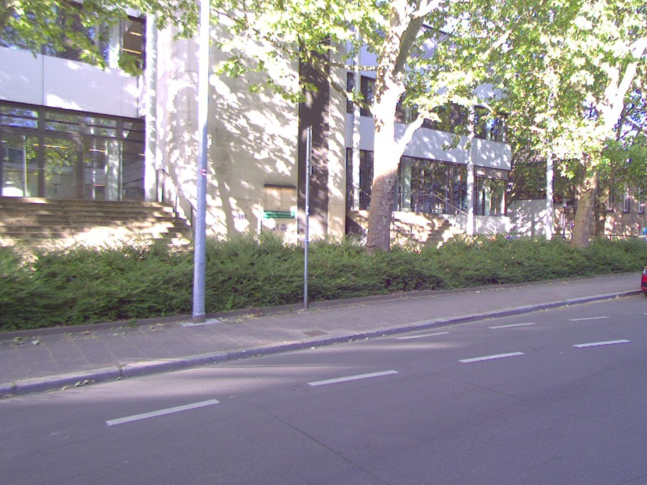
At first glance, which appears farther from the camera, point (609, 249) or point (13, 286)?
point (609, 249)

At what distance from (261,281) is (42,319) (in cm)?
333

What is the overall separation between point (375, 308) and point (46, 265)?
5.44 m

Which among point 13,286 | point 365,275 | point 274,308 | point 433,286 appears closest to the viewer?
point 13,286

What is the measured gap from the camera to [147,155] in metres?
16.8

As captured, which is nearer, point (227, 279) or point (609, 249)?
point (227, 279)

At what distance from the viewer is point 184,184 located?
55.9ft

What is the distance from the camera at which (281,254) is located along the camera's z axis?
35.0 feet

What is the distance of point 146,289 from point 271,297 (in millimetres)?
2058

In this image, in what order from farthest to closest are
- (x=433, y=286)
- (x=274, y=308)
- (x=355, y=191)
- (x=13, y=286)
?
(x=355, y=191) → (x=433, y=286) → (x=274, y=308) → (x=13, y=286)

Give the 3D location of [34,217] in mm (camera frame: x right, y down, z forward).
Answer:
(-7447, -640, 14130)

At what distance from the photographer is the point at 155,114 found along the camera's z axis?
16.9 metres

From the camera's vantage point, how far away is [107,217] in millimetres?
15084

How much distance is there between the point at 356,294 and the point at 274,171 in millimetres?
8884

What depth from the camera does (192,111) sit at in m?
17.0

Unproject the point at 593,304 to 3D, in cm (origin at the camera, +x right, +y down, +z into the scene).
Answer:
(601, 133, 1085)

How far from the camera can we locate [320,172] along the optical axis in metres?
19.3

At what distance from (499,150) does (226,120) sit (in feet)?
70.9

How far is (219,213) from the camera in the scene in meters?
17.1

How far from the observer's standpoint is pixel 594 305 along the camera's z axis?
10.6 m

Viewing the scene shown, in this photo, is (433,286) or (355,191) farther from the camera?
(355,191)

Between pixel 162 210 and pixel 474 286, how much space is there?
9895 mm

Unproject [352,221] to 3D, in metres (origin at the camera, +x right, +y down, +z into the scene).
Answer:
(1.23, -0.83, 21.00)
